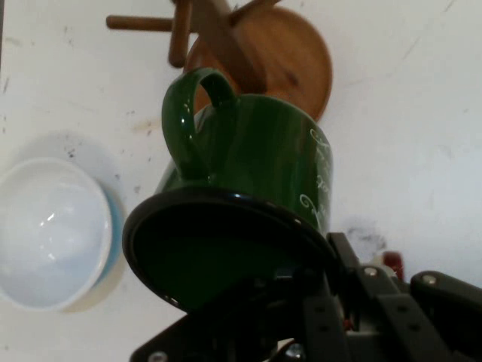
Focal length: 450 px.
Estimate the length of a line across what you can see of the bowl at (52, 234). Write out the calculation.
Real size: about 14.2 cm
Edges: (60, 159), (60, 309)
Size in the image = 309 - 159 = 150 px
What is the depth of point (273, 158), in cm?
16.6
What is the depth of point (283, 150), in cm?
17.3
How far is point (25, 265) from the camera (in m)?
0.46
